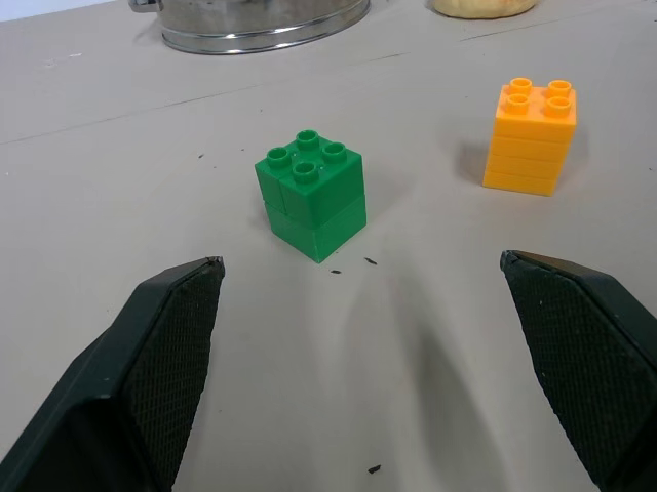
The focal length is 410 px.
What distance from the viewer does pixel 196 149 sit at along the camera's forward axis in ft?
0.76

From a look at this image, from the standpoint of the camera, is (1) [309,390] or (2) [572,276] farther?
(1) [309,390]

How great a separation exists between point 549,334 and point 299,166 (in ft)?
0.32

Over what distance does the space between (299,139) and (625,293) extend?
0.376 feet

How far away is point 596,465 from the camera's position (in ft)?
0.22

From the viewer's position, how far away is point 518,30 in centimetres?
31.7

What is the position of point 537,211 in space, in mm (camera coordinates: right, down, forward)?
(90, -16, 173)

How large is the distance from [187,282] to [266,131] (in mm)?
174

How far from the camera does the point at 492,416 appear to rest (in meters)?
0.11

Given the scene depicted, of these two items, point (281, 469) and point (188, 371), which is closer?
point (188, 371)

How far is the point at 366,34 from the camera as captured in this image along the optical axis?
1.122 ft

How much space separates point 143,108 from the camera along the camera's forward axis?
0.28 metres

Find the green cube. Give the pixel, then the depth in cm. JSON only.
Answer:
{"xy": [308, 194], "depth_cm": 13.8}

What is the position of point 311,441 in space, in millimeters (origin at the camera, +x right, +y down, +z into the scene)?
(-5, 54, 112)

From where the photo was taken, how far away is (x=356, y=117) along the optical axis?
0.789 ft

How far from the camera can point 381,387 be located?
0.400 feet

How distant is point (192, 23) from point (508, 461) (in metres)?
0.36

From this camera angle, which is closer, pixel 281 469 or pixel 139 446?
pixel 139 446

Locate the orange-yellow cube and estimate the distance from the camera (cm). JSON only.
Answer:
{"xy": [531, 135], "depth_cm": 16.1}
